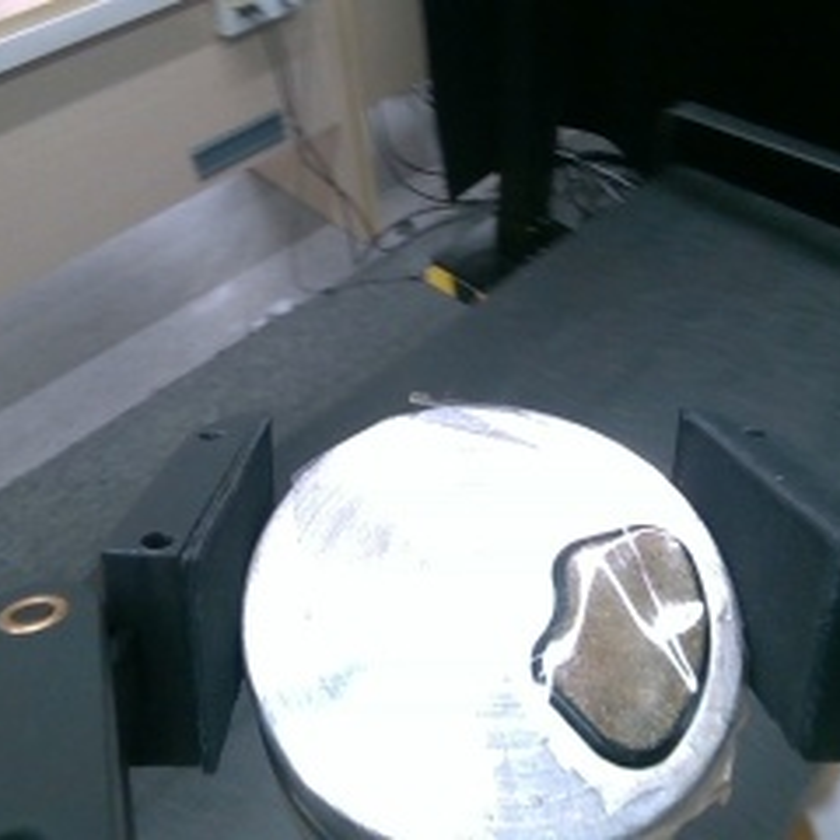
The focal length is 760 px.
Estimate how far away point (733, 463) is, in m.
0.090
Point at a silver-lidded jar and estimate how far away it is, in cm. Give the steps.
Pixel: (495, 631)
Endpoints: (246, 621), (736, 621)
Size in pixels = 736 - 246 = 490 px
Physical size ≈ 5.1 cm
Distance = focal length * physical size / size in pixels = 760 * 5.1 / 490 = 7.9 cm
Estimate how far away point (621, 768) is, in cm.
7.0
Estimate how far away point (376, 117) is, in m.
1.777
